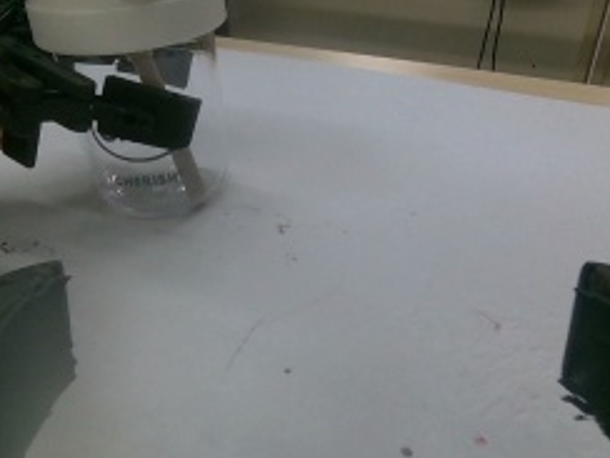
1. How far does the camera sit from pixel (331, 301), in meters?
0.211 meters
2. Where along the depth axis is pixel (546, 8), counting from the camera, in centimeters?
132.7 centimeters
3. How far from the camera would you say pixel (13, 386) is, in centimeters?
6.6 centimeters
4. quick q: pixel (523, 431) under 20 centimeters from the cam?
yes
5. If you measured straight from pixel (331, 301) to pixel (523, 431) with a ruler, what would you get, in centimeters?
8.0 centimeters
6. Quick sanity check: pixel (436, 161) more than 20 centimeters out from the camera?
yes
